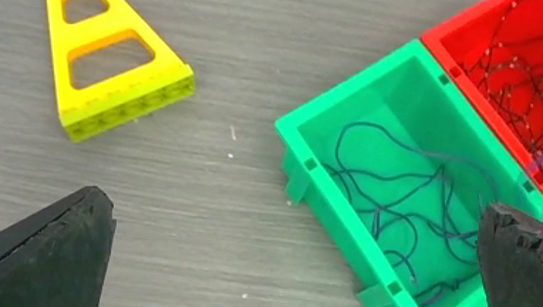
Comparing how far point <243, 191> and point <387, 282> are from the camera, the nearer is point <387, 282>.
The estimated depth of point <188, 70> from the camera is 44.3 centimeters.
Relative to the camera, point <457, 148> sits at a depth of 42.1 centimeters.
